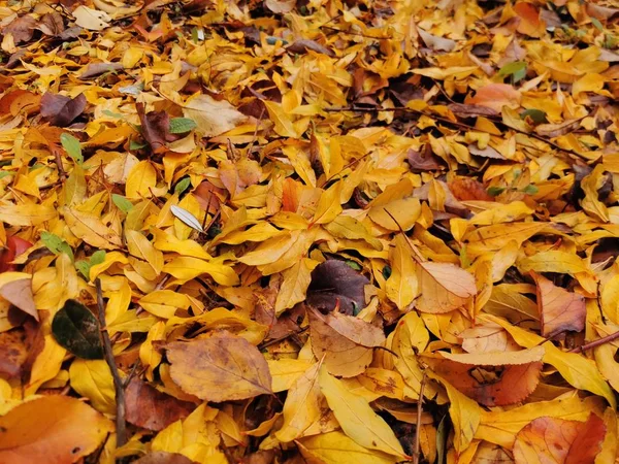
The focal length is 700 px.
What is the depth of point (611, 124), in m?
0.79
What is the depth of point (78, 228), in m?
0.54
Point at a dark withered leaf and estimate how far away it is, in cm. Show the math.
Location: (153, 406)
Edge pixels: (125, 398), (187, 416)
Span in the image = √((187 − 125)² + (416 − 398)²) = 65 px
Actual span ≈ 4.2 cm
Depth = focal length × actual span / span in the image = 700 × 4.2 / 65 = 45.2 cm
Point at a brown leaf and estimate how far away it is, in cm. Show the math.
Location: (492, 374)
Edge pixels: (432, 369), (539, 376)
Span in the image = √((539 − 432)² + (376 − 369)²) = 107 px
Actual span ≈ 7.6 cm
Depth = focal length × actual span / span in the image = 700 × 7.6 / 107 = 49.7 cm
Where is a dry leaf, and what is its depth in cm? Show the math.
Location: (219, 368)
Edge pixels: (167, 357), (270, 376)
Span in the image = √((270 − 167)² + (376 − 357)²) = 105 px
Actual span ≈ 7.1 cm
Depth = focal length × actual span / span in the image = 700 × 7.1 / 105 = 47.3 cm
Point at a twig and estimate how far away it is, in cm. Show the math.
Location: (454, 123)
Edge pixels: (324, 108), (582, 156)
Span in the image = √((582 − 324)² + (156 − 108)²) = 262 px
Actual span ≈ 28.3 cm
Depth = focal length × actual span / span in the image = 700 × 28.3 / 262 = 75.6 cm
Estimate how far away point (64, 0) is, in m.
0.85
